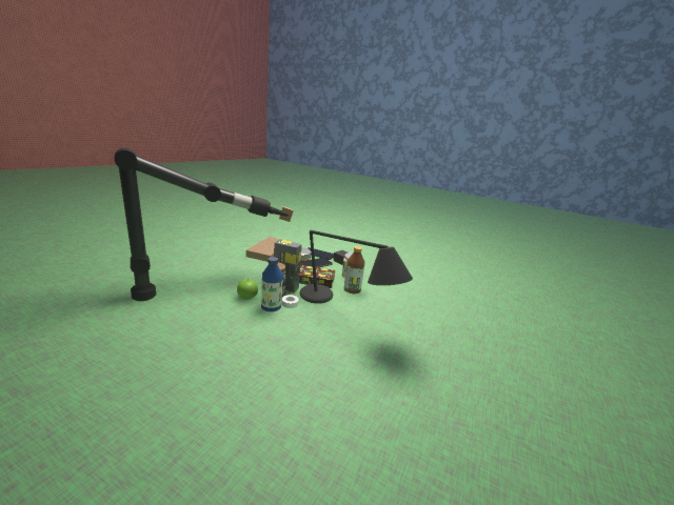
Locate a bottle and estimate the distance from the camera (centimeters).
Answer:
(272,286), 100.0 centimeters

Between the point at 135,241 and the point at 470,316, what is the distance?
3.646 ft

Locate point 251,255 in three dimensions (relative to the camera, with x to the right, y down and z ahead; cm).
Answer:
(-37.3, 1.1, 140.2)

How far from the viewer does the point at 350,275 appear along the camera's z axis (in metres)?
1.180

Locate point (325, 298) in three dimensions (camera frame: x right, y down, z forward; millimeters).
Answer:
(-38, 158, 1115)

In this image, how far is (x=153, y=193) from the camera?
227.1cm

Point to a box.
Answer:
[321, 274]

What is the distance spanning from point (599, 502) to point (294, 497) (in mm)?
543

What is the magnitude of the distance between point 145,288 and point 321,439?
0.730 metres

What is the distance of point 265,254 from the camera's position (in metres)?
1.383

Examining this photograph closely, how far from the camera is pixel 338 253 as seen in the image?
145.6cm

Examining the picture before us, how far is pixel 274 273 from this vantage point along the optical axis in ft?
3.259

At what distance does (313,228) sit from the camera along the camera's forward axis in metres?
1.894

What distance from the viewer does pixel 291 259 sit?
1113 mm

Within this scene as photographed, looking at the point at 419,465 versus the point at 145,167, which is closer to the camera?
the point at 419,465

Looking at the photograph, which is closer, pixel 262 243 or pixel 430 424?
pixel 430 424

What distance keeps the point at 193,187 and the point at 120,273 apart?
1.516ft

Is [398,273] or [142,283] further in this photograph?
[142,283]

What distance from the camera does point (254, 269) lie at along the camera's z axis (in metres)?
1.303
